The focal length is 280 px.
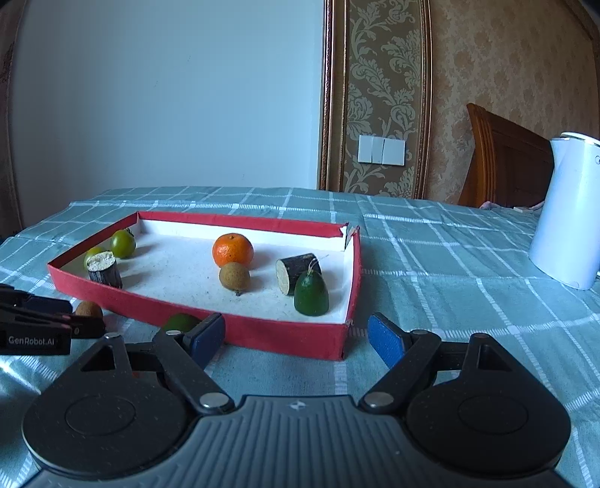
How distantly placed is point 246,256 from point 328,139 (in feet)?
2.060

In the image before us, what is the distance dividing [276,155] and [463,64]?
86.9 centimetres

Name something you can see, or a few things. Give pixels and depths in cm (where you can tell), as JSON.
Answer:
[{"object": "white kettle", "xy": [570, 210]}, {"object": "loose longan", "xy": [88, 310], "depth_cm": 18.2}]

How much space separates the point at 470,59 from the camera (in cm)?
79.9

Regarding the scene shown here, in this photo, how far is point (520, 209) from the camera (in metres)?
0.913

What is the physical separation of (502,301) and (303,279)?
22.8 cm

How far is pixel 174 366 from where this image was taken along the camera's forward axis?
0.068 metres

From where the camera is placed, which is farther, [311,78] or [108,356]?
[311,78]

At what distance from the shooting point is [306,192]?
2.051ft

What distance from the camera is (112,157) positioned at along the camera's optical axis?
2.541ft

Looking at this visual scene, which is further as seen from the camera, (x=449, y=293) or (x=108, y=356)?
(x=449, y=293)

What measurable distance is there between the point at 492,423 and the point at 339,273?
0.256 metres

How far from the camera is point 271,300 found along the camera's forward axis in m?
0.251

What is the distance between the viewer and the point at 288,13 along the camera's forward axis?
0.662 m

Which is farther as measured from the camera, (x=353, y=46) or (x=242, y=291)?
(x=353, y=46)

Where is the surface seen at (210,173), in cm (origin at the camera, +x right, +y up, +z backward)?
(-28.2, 25.0, -86.3)

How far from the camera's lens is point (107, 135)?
29.04 inches

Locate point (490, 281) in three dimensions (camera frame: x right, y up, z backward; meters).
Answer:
(0.243, -0.039, -0.290)
